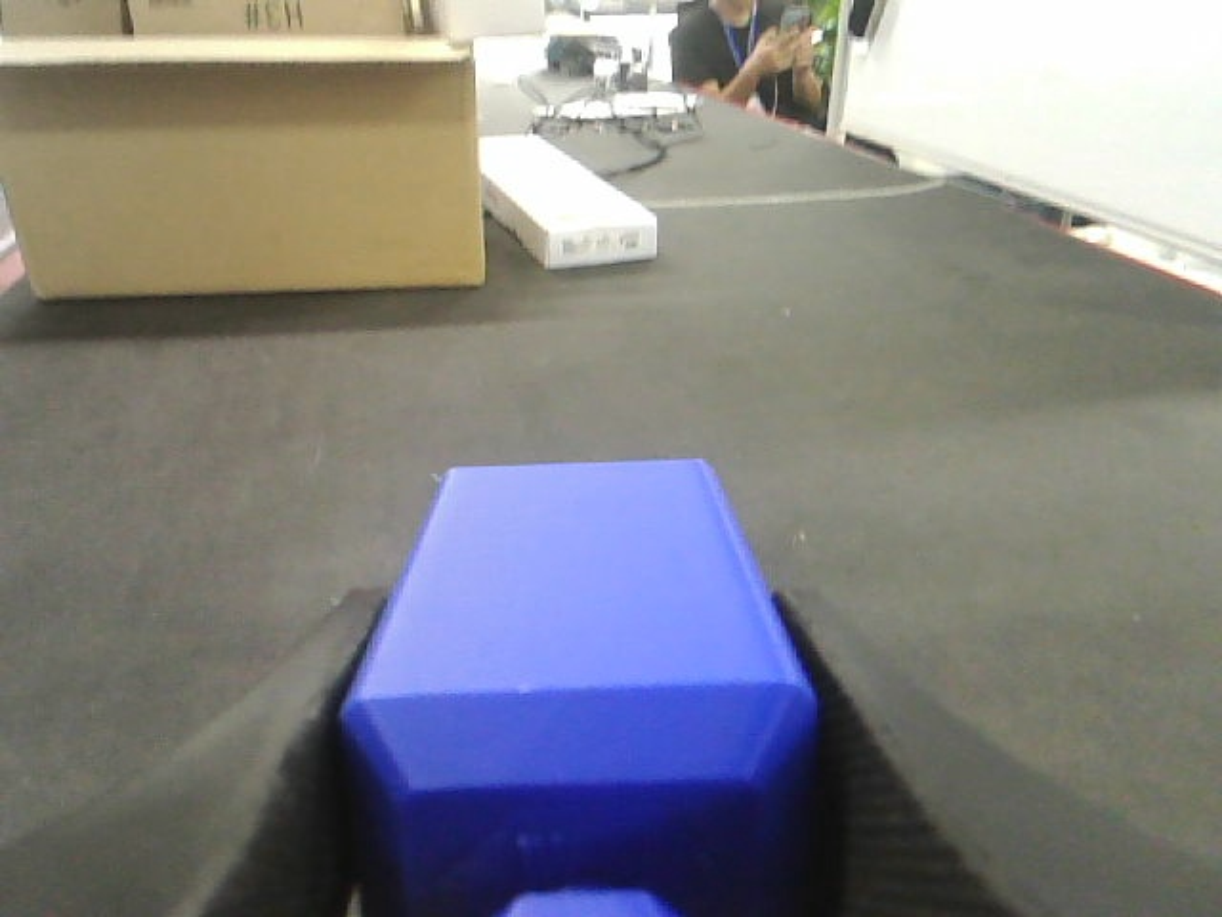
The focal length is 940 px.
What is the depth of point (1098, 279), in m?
1.042
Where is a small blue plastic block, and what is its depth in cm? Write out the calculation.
Position in the image: (579, 707)
Opposite edges: (352, 688), (810, 688)
Apparent size = 810 - 352 = 458 px
Actual size ≈ 4.5 cm
Depth = focal length · actual size / apparent size = 940 · 4.5 / 458 = 9.2 cm
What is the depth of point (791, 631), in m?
0.106
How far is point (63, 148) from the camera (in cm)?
89.2
